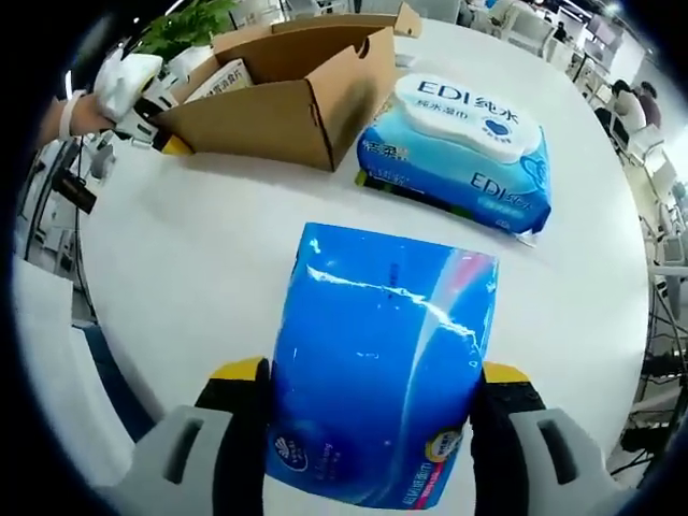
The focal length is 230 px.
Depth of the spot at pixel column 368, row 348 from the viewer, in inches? 2.9in
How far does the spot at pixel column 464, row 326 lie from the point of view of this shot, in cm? 7.3cm
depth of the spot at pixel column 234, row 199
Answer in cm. 18.4cm
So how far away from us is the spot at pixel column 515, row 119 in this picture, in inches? 4.3in
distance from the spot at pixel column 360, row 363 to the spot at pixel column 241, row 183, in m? 0.199m
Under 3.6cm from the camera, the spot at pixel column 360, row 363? no
